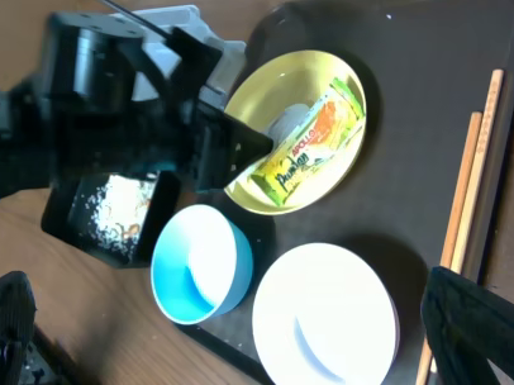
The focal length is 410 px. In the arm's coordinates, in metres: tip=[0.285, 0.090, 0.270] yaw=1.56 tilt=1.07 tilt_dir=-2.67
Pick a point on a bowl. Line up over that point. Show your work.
Bowl: at (203, 251)
Going straight down, the gripper lands at: (477, 341)
Error right in the picture ≈ -0.251 m
Error up in the picture ≈ 0.098 m
Picture right, in the arm's axes = (cos(yaw), sin(yaw)) = (cos(1.56), sin(1.56)) = (0.011, 1.000)
Picture up, in the arm's axes = (-sin(yaw), cos(yaw)) = (-1.000, 0.011)
Move = error right × picture right + error up × picture up = -0.251 × (0.011, 1.000) + 0.098 × (-1.000, 0.011) = (-0.101, -0.250) m
Goal = tip + move = (0.285, 0.090) + (-0.101, -0.250) = (0.184, -0.160) m
Distance to move = √((-0.101)² + (-0.250)²) = 0.270 m
Lined up to begin with (within 0.02 m)? 0.270 ≥ 0.02, so no
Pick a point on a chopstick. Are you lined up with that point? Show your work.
Chopstick: at (475, 151)
Going straight down, the gripper lands at: (477, 341)
Error right in the picture ≈ 0.033 m
Error up in the picture ≈ 0.135 m
Picture right, in the arm's axes = (cos(yaw), sin(yaw)) = (cos(1.56), sin(1.56)) = (0.011, 1.000)
Picture up, in the arm's axes = (-sin(yaw), cos(yaw)) = (-1.000, 0.011)
Move = error right × picture right + error up × picture up = 0.033 × (0.011, 1.000) + 0.135 × (-1.000, 0.011) = (-0.135, 0.034) m
Goal = tip + move = (0.285, 0.090) + (-0.135, 0.034) = (0.150, 0.124) m
Distance to move = √((-0.135)² + 0.034²) = 0.139 m
Lined up (within 0.02 m)? 0.139 ≥ 0.02, so no
